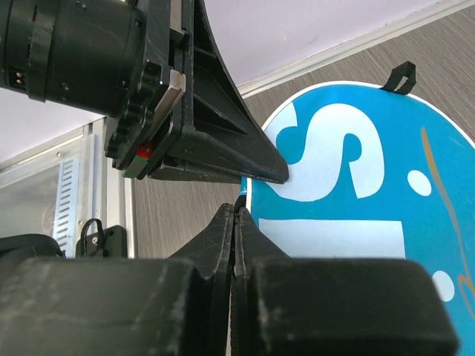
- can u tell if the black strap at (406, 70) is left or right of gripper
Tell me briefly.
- My answer: right.
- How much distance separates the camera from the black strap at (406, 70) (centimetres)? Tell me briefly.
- Approximately 22.5 centimetres.
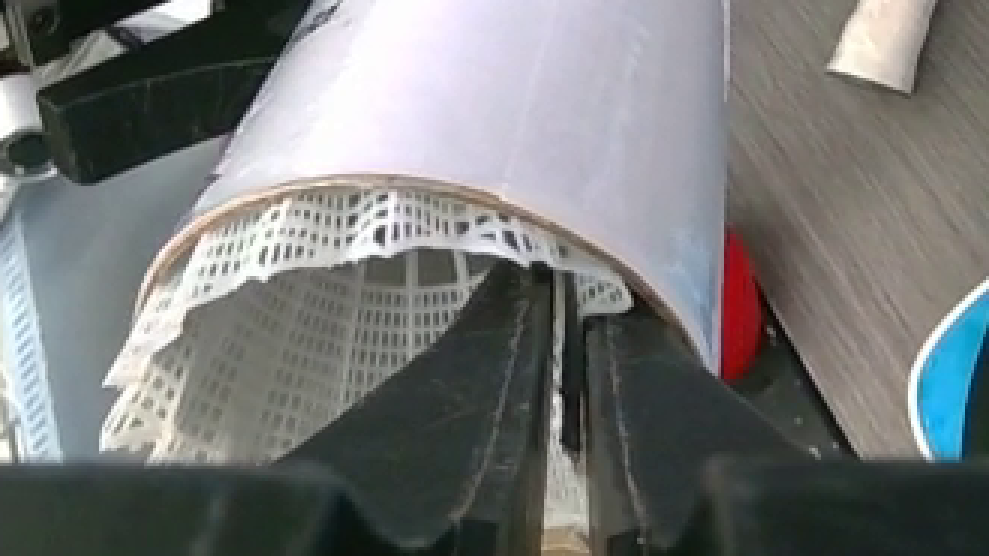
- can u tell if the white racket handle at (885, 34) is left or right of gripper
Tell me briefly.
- My answer: right.
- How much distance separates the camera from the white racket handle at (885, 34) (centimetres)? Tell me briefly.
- Approximately 41.1 centimetres.
